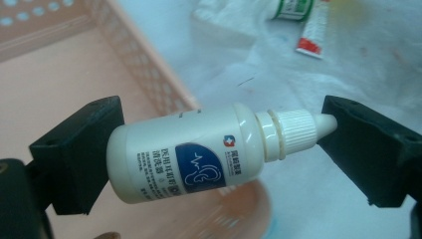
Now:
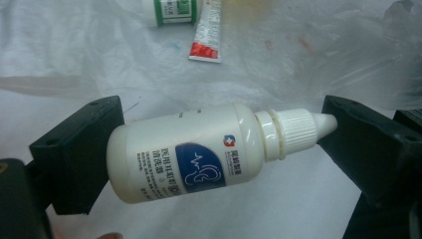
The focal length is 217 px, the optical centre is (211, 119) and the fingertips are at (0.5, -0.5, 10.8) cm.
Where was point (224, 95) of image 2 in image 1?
[324, 85]
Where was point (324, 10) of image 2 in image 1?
[419, 30]
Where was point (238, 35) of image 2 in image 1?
[338, 38]
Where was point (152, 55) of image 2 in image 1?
[266, 41]
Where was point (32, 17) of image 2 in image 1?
out of view
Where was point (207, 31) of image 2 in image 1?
[315, 30]
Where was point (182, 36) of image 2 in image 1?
[290, 30]
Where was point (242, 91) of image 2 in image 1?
[339, 85]
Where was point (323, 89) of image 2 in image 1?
[412, 99]
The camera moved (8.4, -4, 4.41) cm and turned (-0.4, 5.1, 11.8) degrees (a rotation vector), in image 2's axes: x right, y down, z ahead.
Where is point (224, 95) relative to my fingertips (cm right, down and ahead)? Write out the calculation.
Same point in image 1: (324, 85)
Lens distortion: small
With the camera's turn undone = (324, 85) rotated by (0.4, -5.1, -11.8) degrees = (292, 65)
Shift in x = 292 − 224 = 68 px
Pixels from centre = 292 − 211 = 81 px
Depth = (focal length × move right − pixels from centre × move ahead) / shift = (217 × 8.4 − 81 × 4.41) / 68 = (1822.8 − 357.21) / 68 = 1465.59 / 68 = 21.6 cm
Right of the camera = (x − centre x) × depth / focal length = (224 − 211) × 21.6 / 217 = 1.3 cm
Down from the camera = (y − centre y) × depth / focal length = (95 − 119) × 21.6 / 217 = -2.4 cm
From the fingertips = (right, down, depth) − fingertips = (1.3, -2.4, 21.6) − (0.5, -0.5, 10.8) = (0.8, -1.9, 10.8) cm
Between the fingers? no
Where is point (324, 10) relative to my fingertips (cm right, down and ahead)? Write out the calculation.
Same point in image 1: (419, 30)
Lens distortion: small
With the camera's turn undone = (419, 30) rotated by (0.4, -5.1, -11.8) degrees = (365, -1)
Shift in x = 365 − 324 = 41 px
Pixels from centre = 365 − 211 = 154 px
Depth = (focal length × move right − pixels from centre × move ahead) / shift = (217 × 8.4 − 154 × 4.41) / 41 = (1822.8 − 679.14) / 41 = 1143.66 / 41 = 27.9 cm
Right of the camera ≈ 14.8 cm
Down from the camera ≈ -14.3 cm
From the fingertips = (right, down, depth) − fingertips = (14.8, -14.3, 27.9) − (0.5, -0.5, 10.8) = (14.3, -13.8, 17.1) cm
Between the fingers? no
